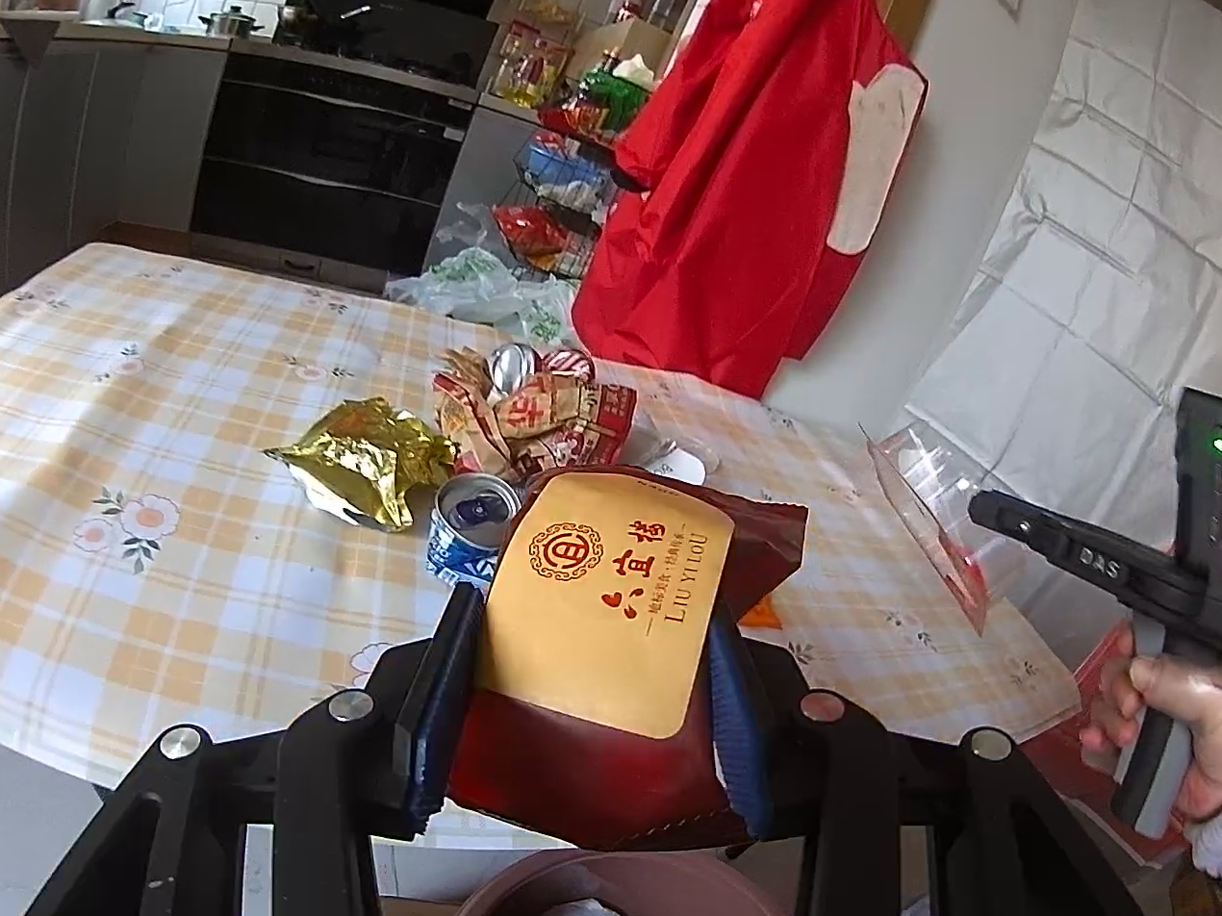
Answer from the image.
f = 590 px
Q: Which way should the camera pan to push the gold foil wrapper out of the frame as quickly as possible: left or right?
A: right
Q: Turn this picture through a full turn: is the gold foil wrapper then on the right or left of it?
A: left
